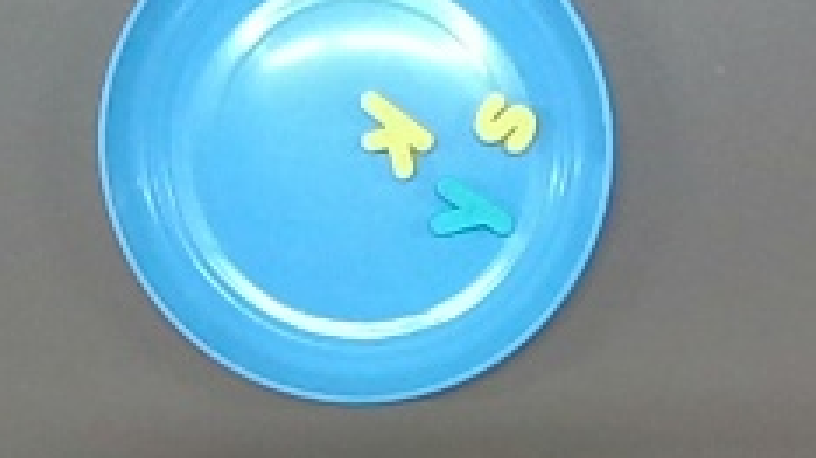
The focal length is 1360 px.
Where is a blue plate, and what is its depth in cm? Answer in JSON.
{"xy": [355, 103], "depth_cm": 53.4}
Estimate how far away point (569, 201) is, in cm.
53.4
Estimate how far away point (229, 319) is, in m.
0.541
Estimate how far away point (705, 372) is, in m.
0.563
